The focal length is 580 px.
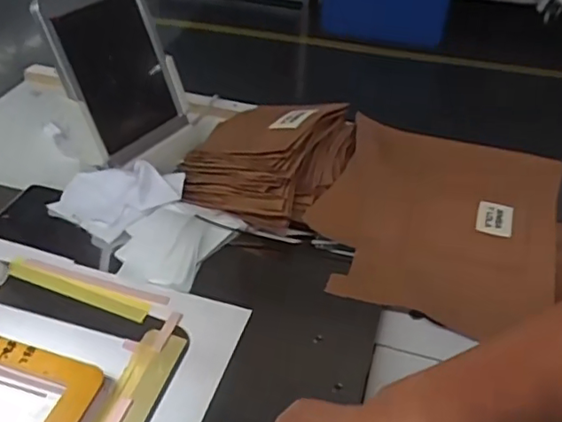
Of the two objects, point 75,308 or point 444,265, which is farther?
point 444,265

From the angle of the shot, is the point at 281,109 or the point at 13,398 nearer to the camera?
the point at 13,398

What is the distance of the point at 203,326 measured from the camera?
0.56 m

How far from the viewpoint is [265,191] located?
66.0 cm

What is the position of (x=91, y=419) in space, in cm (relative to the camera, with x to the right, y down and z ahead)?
(-15.8, 17.4, 48.6)

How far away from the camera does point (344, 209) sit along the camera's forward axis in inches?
34.55

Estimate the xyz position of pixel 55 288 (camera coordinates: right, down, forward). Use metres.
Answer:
(-0.230, 0.079, 0.594)

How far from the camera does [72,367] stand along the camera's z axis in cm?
50.3

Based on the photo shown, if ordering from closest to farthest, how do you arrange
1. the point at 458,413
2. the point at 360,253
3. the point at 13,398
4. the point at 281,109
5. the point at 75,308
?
the point at 458,413 → the point at 13,398 → the point at 75,308 → the point at 360,253 → the point at 281,109

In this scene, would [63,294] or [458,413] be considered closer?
[458,413]

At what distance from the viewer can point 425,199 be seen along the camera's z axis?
2.811 ft

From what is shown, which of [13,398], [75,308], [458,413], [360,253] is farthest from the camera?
[360,253]

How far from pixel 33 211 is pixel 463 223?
0.58 meters

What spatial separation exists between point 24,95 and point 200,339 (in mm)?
592

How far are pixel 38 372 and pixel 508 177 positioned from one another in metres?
0.65

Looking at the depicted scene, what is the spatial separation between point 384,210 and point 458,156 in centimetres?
13.3

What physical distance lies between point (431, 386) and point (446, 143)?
52.3cm

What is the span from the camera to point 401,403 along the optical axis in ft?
1.24

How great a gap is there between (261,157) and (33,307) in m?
0.29

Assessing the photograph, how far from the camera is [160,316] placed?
0.57 metres

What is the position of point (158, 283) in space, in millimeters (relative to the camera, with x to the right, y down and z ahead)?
(-127, 75, 601)

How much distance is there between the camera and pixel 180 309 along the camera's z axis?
576mm

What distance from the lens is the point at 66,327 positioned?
0.56 m
